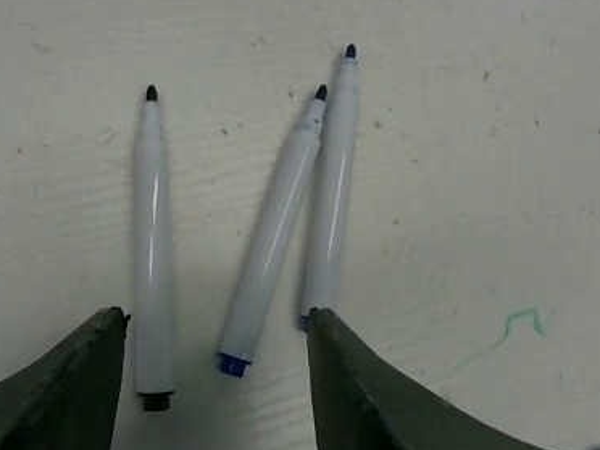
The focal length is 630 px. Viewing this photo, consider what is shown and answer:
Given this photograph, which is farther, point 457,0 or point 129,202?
point 457,0

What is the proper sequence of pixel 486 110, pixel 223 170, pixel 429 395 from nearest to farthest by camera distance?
pixel 429 395
pixel 223 170
pixel 486 110

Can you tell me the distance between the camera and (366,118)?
0.197m

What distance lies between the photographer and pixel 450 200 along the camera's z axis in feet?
0.667

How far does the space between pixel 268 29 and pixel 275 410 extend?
0.112 metres

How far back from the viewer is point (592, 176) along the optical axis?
0.222m

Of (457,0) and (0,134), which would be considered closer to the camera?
(0,134)

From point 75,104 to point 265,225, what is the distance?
6.3 cm

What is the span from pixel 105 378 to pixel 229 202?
2.92 inches

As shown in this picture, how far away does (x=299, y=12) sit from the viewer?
19.3cm

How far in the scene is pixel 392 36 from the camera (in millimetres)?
202

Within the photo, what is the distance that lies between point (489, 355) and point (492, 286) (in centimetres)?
2.2

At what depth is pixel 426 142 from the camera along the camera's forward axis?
7.97 inches

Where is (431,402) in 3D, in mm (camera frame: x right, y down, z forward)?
(19, 26, 93)

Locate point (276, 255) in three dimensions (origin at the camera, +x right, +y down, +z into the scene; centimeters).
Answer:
(-0.7, 0.9, 18.1)

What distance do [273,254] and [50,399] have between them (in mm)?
98

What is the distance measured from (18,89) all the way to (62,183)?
0.028 m

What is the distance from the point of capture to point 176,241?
0.175 meters

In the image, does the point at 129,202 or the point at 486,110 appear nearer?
the point at 129,202

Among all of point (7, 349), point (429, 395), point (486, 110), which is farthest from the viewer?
point (486, 110)

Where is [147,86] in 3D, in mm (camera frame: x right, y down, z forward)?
(-43, -39, 176)

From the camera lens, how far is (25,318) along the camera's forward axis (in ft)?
0.526

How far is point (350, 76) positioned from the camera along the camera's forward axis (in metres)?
0.191
